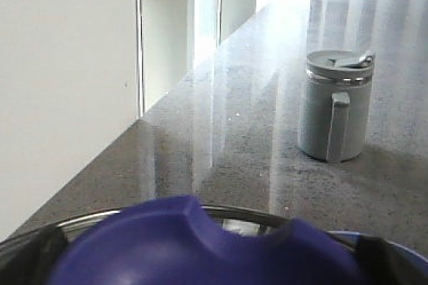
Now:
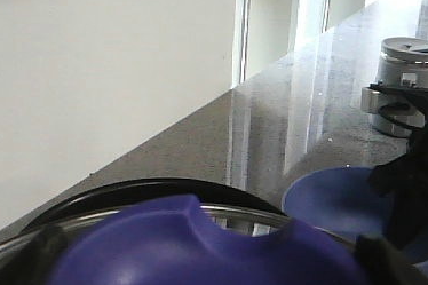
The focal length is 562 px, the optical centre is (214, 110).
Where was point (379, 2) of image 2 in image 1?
[276, 1]
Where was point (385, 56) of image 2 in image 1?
[310, 74]
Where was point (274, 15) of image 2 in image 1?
[169, 18]
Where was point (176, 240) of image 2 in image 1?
moved
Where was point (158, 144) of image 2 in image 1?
[58, 207]
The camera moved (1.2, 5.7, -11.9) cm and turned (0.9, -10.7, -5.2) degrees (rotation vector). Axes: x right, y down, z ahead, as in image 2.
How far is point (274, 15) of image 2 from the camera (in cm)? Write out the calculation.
Same point in image 1: (169, 18)
Lens distortion: small
Without the rotation = (169, 18) rotated by (-0.9, 10.7, 5.2) degrees = (282, 28)
Disparity in y = 28 - 15 = 13 px
Pixels from centre = 28 - 110 = -82 px
Depth = (focal length * move down - pixels from centre * move ahead) / disparity = (562 * 5.7 - (-82) * (-11.9)) / 13 = (3203.4 - 975.8) / 13 = 2227.6 / 13 = 171.4 cm
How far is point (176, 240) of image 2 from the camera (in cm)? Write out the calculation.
Same point in image 1: it moved, so can't triangulate
Depth ~ 9.8 cm
